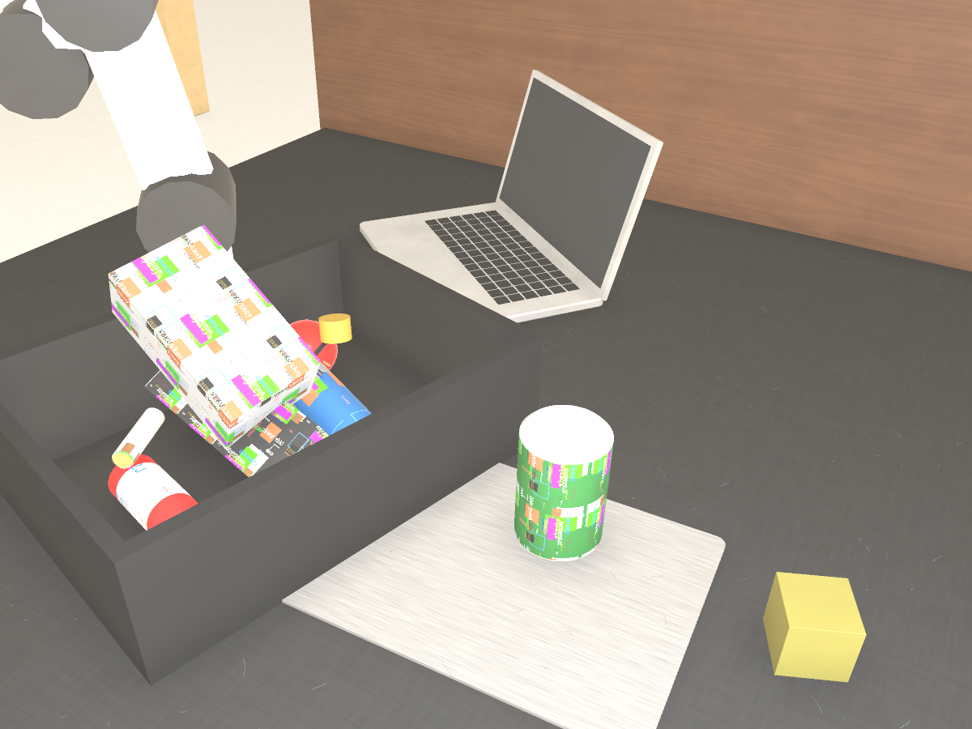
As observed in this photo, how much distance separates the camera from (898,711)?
23.68 inches

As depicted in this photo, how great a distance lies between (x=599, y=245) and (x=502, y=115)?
1.495 ft

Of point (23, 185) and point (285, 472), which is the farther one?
point (23, 185)

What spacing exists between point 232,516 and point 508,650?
22.0 centimetres

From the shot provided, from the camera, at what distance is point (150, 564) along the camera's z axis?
0.562 m

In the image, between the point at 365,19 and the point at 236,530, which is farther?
the point at 365,19

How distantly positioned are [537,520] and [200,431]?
0.297 metres

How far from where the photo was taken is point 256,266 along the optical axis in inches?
34.77

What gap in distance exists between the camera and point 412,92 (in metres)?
1.496

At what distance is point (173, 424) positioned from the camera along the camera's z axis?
0.853 metres

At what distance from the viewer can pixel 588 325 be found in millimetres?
1036

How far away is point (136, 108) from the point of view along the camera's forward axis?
84.8cm

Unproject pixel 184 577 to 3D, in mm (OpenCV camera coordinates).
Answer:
(-204, 144, 587)

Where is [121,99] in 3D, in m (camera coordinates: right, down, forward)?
(-0.354, -0.258, 0.843)

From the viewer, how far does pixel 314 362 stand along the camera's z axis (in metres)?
0.709

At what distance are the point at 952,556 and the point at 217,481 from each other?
2.092 feet
